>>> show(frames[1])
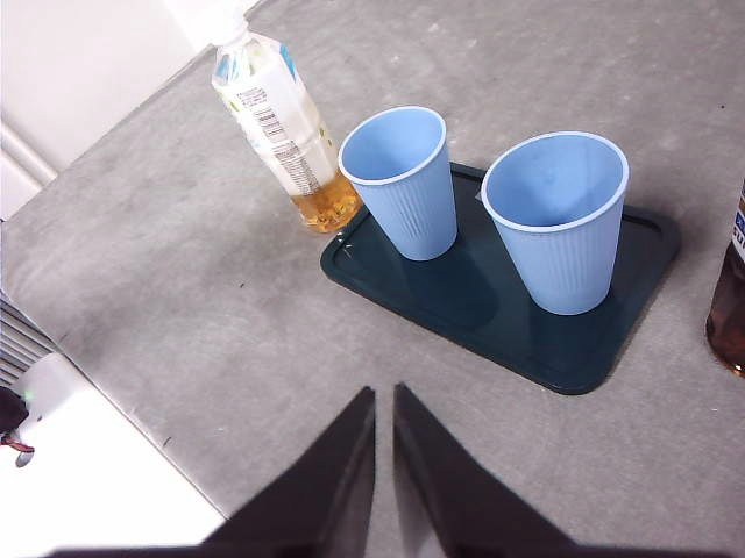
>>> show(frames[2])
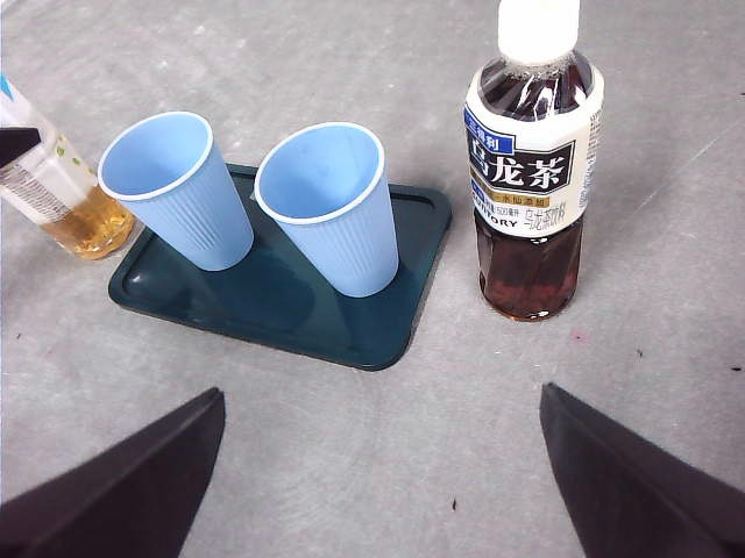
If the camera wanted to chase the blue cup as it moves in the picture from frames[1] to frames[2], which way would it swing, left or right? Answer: Left.
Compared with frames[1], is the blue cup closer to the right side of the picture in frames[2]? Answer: No.
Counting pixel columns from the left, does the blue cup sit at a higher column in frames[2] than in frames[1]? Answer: No.
